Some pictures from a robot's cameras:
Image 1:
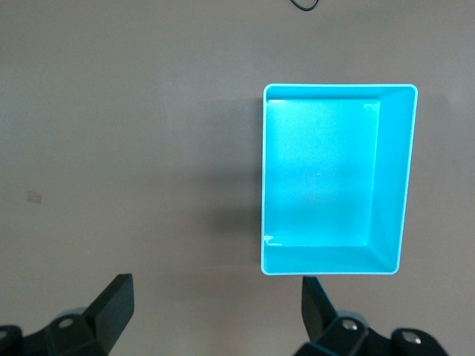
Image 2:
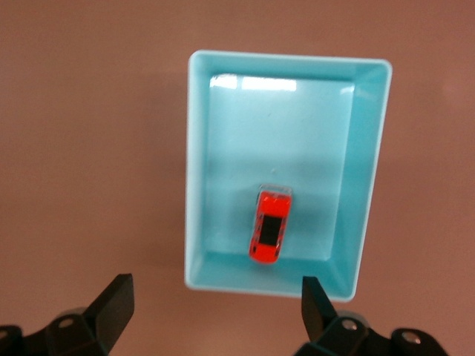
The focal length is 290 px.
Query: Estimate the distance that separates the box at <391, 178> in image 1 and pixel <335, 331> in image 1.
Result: 0.474 m.
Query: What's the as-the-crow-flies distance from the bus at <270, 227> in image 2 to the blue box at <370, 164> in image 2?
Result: 0.167 m.
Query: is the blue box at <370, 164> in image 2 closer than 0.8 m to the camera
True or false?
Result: True.
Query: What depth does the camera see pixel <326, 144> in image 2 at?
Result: 0.456 m.
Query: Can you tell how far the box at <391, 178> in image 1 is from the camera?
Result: 0.509 m.
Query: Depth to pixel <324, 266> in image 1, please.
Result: 0.511 m.
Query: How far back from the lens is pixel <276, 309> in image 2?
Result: 0.520 m.
